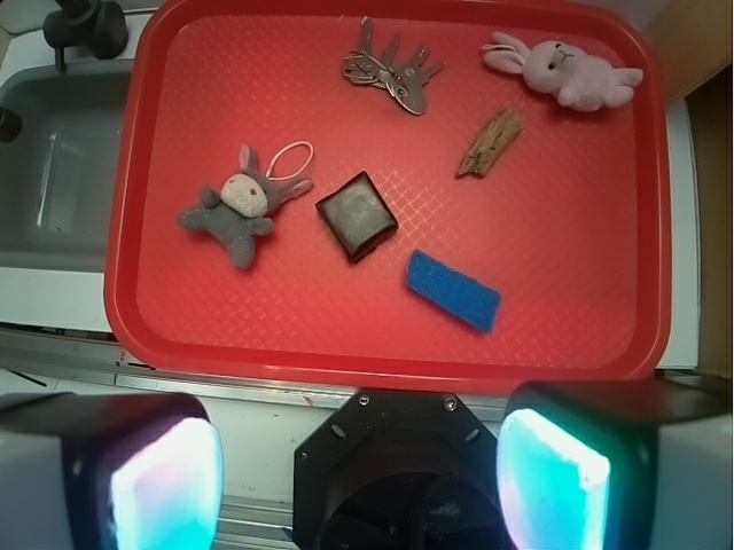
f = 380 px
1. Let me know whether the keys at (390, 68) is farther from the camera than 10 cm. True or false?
True.
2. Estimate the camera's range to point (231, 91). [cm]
30.2
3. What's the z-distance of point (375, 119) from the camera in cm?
29.6
